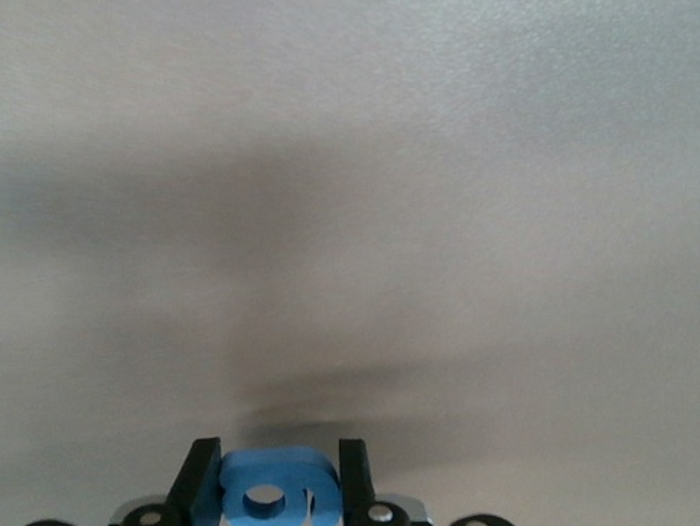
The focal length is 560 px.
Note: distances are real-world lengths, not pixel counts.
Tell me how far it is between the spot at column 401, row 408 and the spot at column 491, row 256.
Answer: 5.2 centimeters.
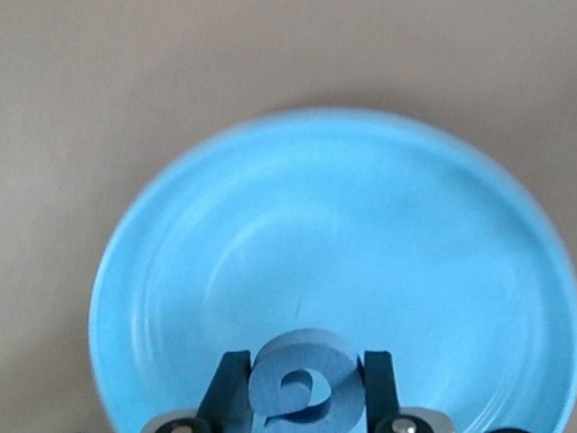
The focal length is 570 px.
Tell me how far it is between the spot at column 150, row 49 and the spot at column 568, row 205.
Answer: 18.2 centimeters.
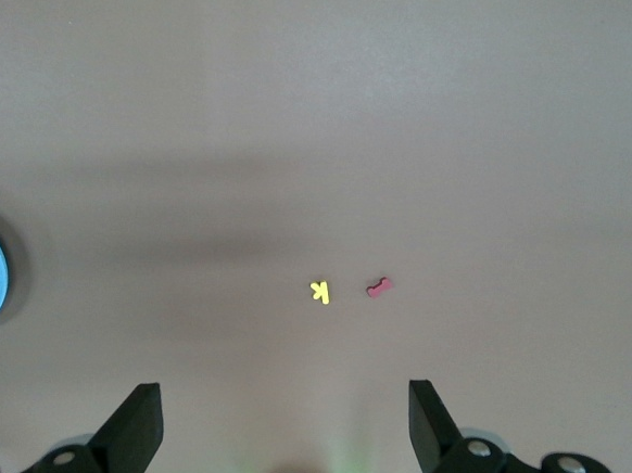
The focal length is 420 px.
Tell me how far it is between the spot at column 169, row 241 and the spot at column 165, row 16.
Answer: 27.4 centimeters.
